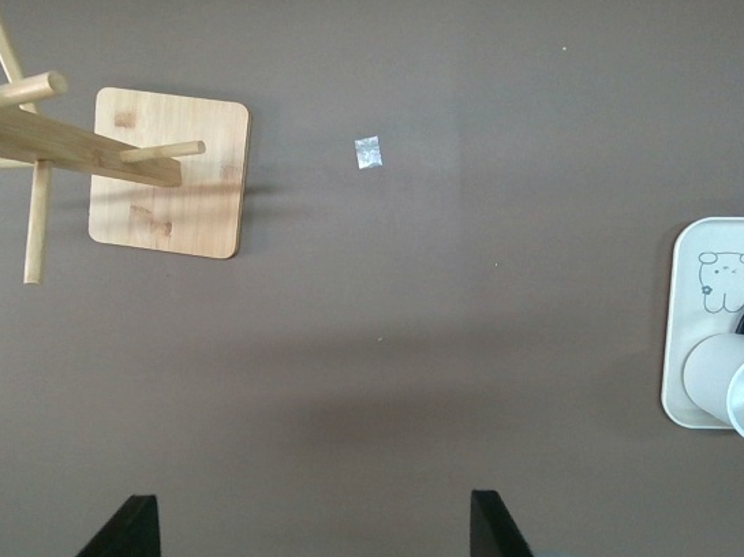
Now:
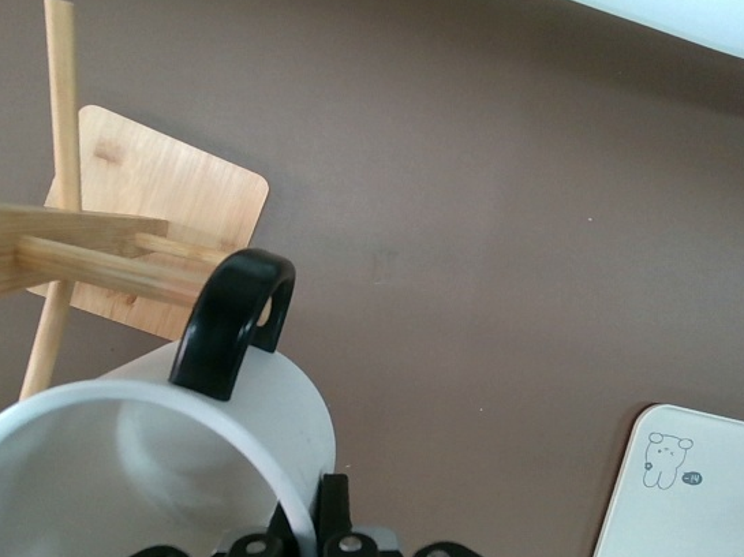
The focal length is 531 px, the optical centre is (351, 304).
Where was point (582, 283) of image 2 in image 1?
[572, 116]
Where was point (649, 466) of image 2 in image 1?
[707, 290]
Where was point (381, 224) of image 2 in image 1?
[353, 115]
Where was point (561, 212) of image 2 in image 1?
[529, 51]
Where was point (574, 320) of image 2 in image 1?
[573, 155]
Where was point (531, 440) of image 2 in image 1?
[558, 284]
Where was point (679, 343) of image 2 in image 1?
[710, 150]
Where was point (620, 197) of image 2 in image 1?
[593, 16]
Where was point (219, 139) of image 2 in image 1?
[202, 85]
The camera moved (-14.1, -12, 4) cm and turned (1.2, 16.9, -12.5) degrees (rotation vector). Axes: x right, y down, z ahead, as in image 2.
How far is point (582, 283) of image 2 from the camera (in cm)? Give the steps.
Same point in image 1: (572, 116)
Lens distortion: small
Without the rotation = (572, 116) rotated by (-1.2, -16.9, 12.5) degrees = (435, 174)
Parallax in x = 435 - 582 = -147 px
Pixels from centre = 435 - 351 = 84 px
Depth = (focal length × move right - pixels from centre × move ahead) / parallax = (531 × (-14.1) - 84 × 4) / (-147) = (-7487.1 - 336) / (-147) = -7823.1 / (-147) = 53.2 cm
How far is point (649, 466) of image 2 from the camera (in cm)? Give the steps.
Same point in image 1: (707, 290)
Lens distortion: small
Without the rotation = (707, 290) rotated by (-1.2, -16.9, 12.5) degrees = (508, 354)
Parallax in x = 508 - 649 = -141 px
Pixels from centre = 508 - 351 = 157 px
Depth = (focal length × move right - pixels from centre × move ahead) / parallax = (531 × (-14.1) - 157 × 4) / (-141) = (-7487.1 - 628) / (-141) = -8115.1 / (-141) = 57.6 cm
